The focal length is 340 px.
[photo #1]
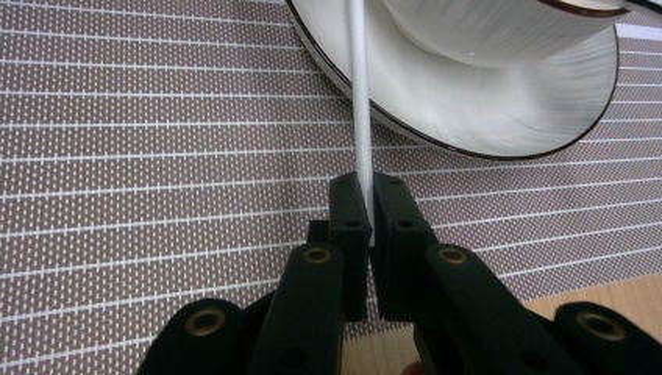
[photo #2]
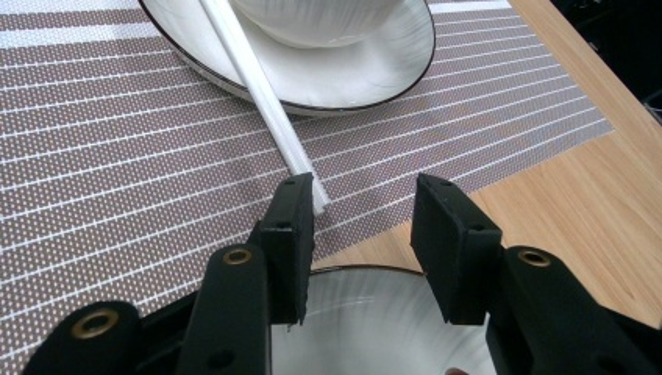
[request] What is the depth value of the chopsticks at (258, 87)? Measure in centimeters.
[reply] 15.2 centimetres.
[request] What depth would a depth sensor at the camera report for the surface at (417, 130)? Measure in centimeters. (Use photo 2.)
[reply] 22.1 centimetres.
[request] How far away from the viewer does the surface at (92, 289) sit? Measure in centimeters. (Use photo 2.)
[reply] 13.0 centimetres.
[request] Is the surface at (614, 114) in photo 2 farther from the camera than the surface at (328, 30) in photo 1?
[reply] Yes.
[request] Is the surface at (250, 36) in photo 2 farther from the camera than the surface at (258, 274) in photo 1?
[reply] Yes.
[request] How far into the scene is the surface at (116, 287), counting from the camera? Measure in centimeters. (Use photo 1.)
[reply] 11.1 centimetres.
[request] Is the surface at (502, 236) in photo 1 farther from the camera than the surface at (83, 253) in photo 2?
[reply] Yes.
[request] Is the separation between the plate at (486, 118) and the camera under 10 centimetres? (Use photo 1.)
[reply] No.
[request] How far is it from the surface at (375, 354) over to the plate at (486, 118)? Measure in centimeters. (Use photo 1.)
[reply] 11.9 centimetres.
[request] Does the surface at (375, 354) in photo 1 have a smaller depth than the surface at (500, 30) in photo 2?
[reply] Yes.
